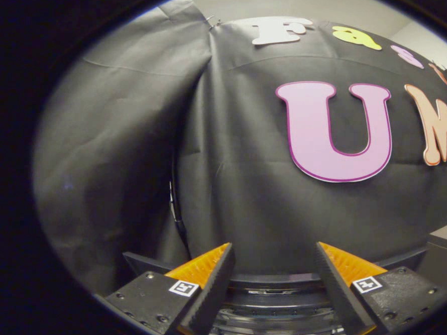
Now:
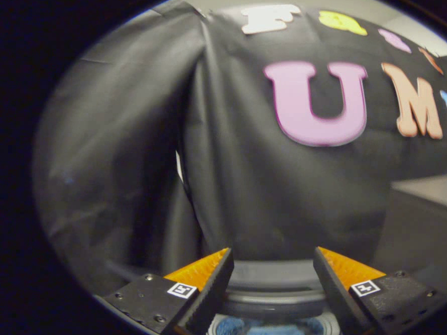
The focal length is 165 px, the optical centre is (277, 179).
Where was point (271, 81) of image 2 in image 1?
[284, 101]
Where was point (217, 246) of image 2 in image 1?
hidden
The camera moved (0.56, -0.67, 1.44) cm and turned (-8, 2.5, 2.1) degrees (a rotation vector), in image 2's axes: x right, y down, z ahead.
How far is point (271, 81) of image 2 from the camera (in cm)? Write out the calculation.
Match in image 1: (284, 101)
Lens distortion: too large to triangulate
Estimated depth ≈ 31.3 cm
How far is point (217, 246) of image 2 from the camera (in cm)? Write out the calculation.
Match in image 1: hidden, so can't triangulate
Estimated depth ≈ 36.9 cm
